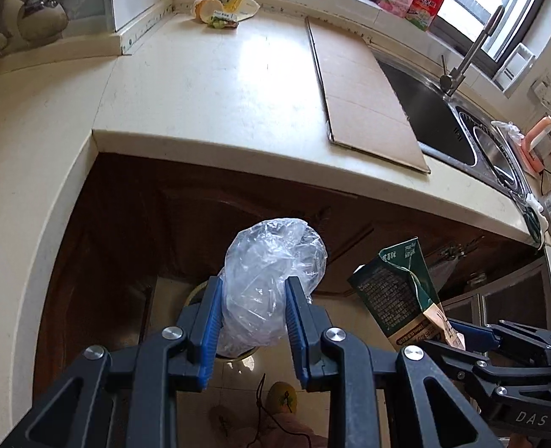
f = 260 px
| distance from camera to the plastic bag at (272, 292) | 124 mm. |
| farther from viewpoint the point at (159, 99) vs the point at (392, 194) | The point at (392, 194). |
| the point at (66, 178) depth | 207 mm. |
